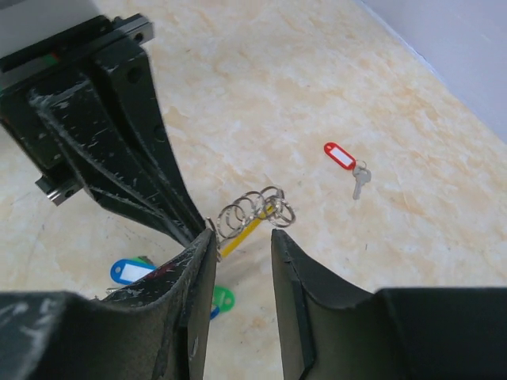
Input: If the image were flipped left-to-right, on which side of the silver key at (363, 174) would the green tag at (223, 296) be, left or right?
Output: right
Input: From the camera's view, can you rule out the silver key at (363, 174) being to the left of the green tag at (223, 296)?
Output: yes
